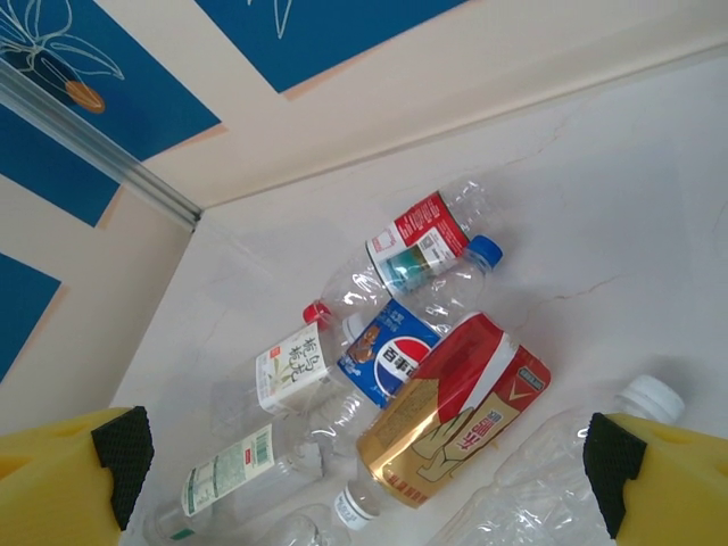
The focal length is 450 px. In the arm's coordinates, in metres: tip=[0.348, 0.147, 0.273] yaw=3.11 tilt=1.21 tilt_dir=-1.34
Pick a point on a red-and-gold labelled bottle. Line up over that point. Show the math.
Red-and-gold labelled bottle: pixel (455, 420)
Going straight down, the gripper lands: below the picture
Gap right in the picture ≈ -0.062 m
Gap up in the picture ≈ 0.075 m
Picture right, in the arm's axes = (cos(yaw), sin(yaw)) = (cos(3.11), sin(3.11)) = (-1.000, 0.032)
Picture up, in the arm's axes = (-sin(yaw), cos(yaw)) = (-0.032, -1.000)
Move = gap right × picture right + gap up × picture up = -0.062 × (-1.000, 0.032) + 0.075 × (-0.032, -1.000) = (0.060, -0.077) m
Target = tip + move = (0.348, 0.147) + (0.060, -0.077) = (0.408, 0.070) m
Length of the move = √(0.060² + (-0.077)²) = 0.098 m
Lined up before the move (within 0.02 m)? 0.098 ≥ 0.02, so no
